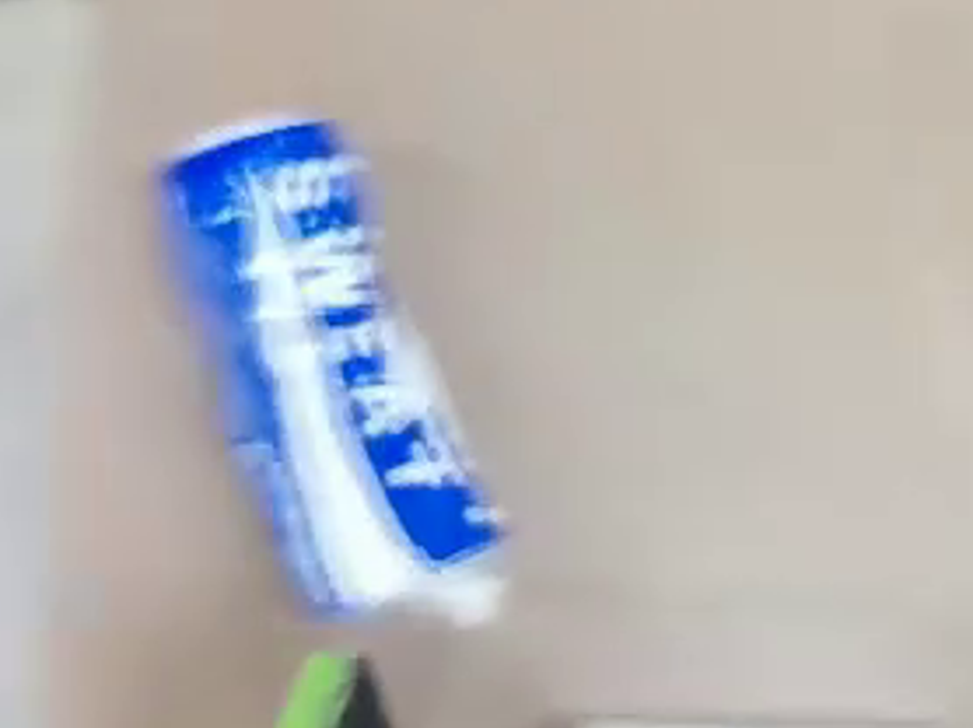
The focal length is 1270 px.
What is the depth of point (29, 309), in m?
1.130
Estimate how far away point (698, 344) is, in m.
0.379
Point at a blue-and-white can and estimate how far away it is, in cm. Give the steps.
Location: (341, 425)
Edges: (227, 130), (411, 602)
Size in pixels = sqrt((411 - 227)^2 + (602 - 130)^2) = 507 px
Physical size ≈ 12.8 cm
Depth = focal length * physical size / size in pixels = 1270 * 12.8 / 507 = 32.1 cm
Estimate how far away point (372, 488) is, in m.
0.300
